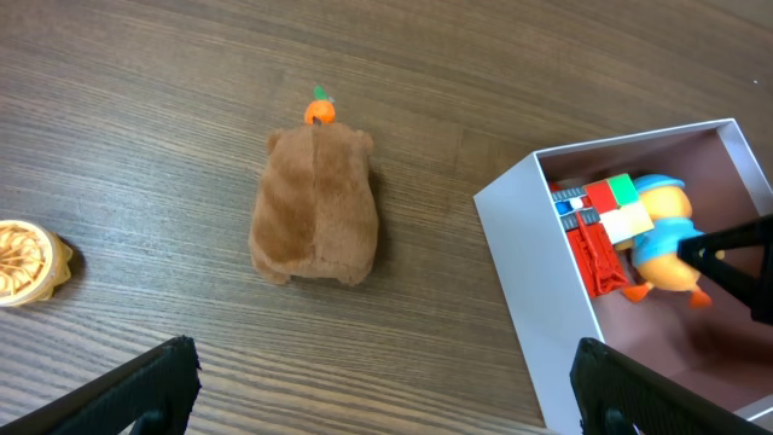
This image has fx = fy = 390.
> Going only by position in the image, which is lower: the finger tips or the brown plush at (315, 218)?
the finger tips
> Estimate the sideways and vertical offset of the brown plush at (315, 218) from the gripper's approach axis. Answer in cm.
4cm left, 2cm down
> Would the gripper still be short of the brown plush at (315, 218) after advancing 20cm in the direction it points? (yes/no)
no
